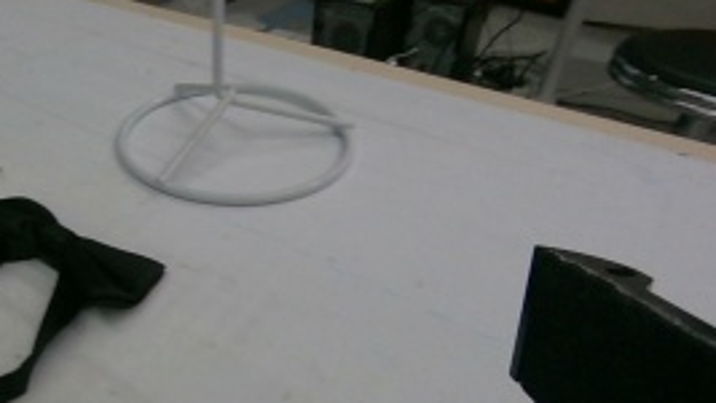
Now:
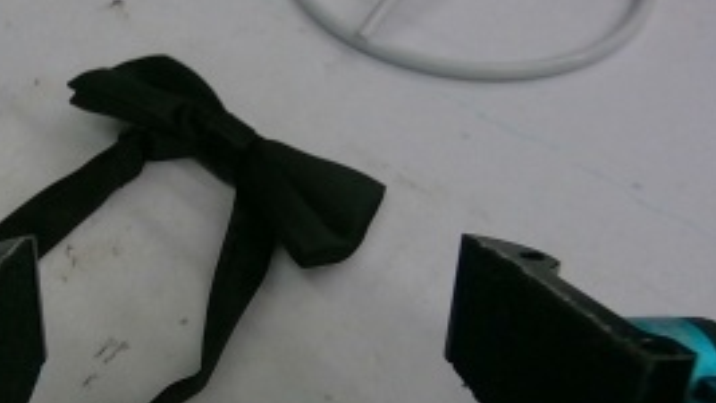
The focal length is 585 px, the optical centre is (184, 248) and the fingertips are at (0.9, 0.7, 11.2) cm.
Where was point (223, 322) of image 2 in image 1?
[40, 344]
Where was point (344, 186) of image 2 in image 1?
[132, 263]
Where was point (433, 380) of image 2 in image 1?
[187, 378]
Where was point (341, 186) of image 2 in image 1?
[130, 263]
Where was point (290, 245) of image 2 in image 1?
[91, 298]
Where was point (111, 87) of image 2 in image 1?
out of view
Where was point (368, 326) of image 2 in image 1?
[146, 349]
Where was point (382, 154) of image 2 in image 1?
[168, 249]
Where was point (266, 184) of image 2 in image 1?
[78, 264]
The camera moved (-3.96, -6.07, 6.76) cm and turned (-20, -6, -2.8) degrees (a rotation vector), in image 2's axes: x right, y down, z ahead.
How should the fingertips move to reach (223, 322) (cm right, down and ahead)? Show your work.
In image 1: (40, 344)
Lens distortion: small
With the camera's turn undone = (40, 344) rotated by (20, 6, 2.8) degrees = (104, 132)
Parallax in y = 132 - 322 = -190 px
Pixels from centre = 132 - 248 = -116 px
Depth = (focal length * move down - pixels from centre * move ahead) / parallax = (585 * (-6.07) - (-116) * 6.76) / (-190) = (-3550.95 - (-784.16)) / (-190) = -2766.79 / (-190) = 14.6 cm
Right of the camera = (x - centre x) * depth / focal length = (223 - 184) * 14.6 / 585 = 1.0 cm
Down from the camera = (y - centre y) * depth / focal length = (322 - 248) * 14.6 / 585 = 1.8 cm
Offset = (right, down, depth) - fingertips = (1.0, 1.8, 14.6) - (0.9, 0.7, 11.2) = (0.1, 1.1, 3.4) cm
If I closed now, would that point be between the fingertips? no
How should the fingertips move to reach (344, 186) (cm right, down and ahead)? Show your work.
In image 1: (132, 263)
Lens distortion: small
With the camera's turn undone = (132, 263) rotated by (20, 6, 2.8) degrees = (197, 51)
Parallax in x = 197 - 344 = -147 px
Pixels from centre = 197 - 184 = 13 px
Depth = (focal length * move right - pixels from centre * move ahead) / parallax = (585 * (-3.96) - 13 * 6.76) / (-147) = (-2316.6 - 87.88) / (-147) = -2404.48 / (-147) = 16.4 cm
Right of the camera = (x - centre x) * depth / focal length = (344 - 184) * 16.4 / 585 = 4.5 cm
Down from the camera = (y - centre y) * depth / focal length = (186 - 248) * 16.4 / 585 = -1.7 cm
Offset = (right, down, depth) - fingertips = (4.5, -1.7, 16.4) - (0.9, 0.7, 11.2) = (3.6, -2.4, 5.2) cm
If I closed now, would that point be between the fingertips? no
